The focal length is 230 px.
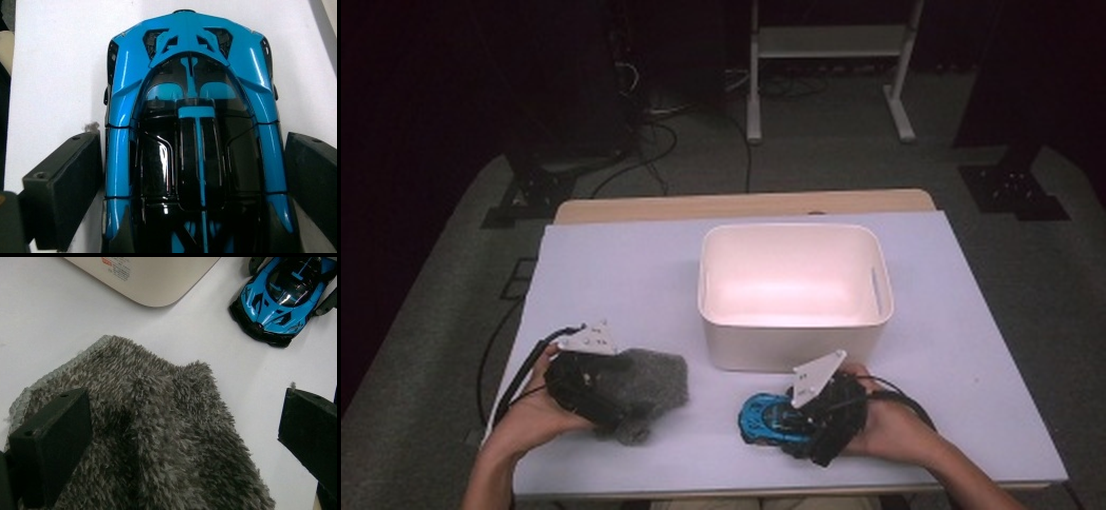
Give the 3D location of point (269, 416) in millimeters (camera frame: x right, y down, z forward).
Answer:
(81, 27, 185)

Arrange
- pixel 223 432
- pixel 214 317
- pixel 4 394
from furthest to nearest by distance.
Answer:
pixel 214 317, pixel 4 394, pixel 223 432

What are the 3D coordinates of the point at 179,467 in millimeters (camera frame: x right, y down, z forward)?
(5, 37, 101)

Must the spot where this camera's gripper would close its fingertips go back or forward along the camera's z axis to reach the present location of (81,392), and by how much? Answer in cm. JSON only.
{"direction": "back", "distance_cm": 2.5}

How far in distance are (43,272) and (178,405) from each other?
18.5 centimetres

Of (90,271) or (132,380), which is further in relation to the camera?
(90,271)

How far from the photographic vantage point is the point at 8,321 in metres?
0.181

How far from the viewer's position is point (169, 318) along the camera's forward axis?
0.211 meters

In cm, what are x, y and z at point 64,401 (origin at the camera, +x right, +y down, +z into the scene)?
(-3.7, 0.6, 8.0)

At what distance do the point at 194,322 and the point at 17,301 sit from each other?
15.5 cm

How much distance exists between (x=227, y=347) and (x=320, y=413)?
13.9 cm

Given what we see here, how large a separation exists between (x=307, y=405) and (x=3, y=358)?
0.194m

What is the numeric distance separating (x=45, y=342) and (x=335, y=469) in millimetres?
193

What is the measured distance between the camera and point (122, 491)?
0.349 ft

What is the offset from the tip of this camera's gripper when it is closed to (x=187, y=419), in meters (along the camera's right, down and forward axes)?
(0.002, 0.013, 0.017)

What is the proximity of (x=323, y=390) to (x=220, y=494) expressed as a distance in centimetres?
16.2

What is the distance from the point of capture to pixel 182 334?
20.6 centimetres

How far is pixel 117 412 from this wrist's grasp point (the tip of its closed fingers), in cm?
4.0

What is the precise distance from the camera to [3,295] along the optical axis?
0.192 metres

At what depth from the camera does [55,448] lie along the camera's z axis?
0.067 meters

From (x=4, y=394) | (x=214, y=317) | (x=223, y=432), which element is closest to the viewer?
(x=223, y=432)

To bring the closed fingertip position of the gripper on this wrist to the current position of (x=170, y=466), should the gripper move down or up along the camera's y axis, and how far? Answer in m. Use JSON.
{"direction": "down", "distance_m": 0.027}

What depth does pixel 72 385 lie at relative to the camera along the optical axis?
0.139m

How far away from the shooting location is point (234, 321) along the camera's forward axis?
0.224m

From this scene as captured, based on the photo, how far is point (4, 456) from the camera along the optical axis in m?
0.060

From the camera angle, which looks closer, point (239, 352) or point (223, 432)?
point (223, 432)
